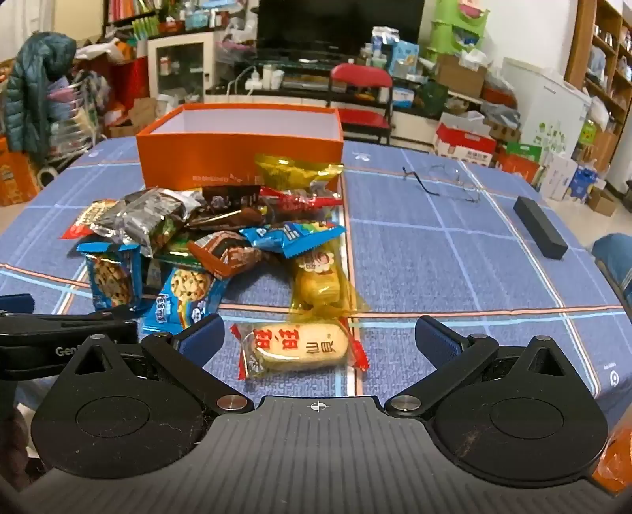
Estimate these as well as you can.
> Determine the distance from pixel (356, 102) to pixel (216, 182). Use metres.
About 1.361 metres.
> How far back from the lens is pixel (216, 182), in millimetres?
That's 376 millimetres.
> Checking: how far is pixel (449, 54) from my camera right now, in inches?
Its depth is about 53.9 inches.
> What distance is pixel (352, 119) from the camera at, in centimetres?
Roughly 125.6 centimetres.
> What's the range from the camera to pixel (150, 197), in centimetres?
Its depth is about 28.0 centimetres.
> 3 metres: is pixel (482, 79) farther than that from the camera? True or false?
False
